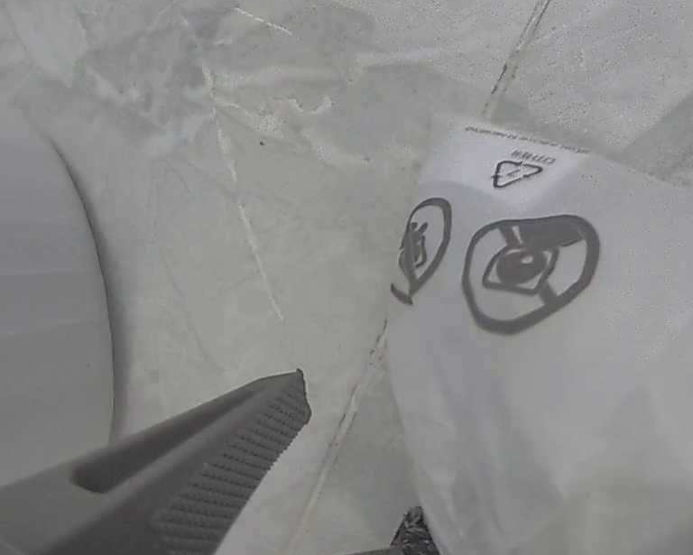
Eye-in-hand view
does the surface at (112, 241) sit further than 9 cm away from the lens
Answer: yep
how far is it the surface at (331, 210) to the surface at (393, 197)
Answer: approximately 2.4 cm
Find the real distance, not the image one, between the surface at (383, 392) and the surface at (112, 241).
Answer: approximately 13.3 cm
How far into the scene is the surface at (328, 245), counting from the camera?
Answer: approximately 17.3 cm
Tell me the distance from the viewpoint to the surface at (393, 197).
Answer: approximately 16.3 cm
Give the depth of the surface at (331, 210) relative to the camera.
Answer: approximately 17.2 cm
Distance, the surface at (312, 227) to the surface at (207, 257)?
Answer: approximately 4.6 cm
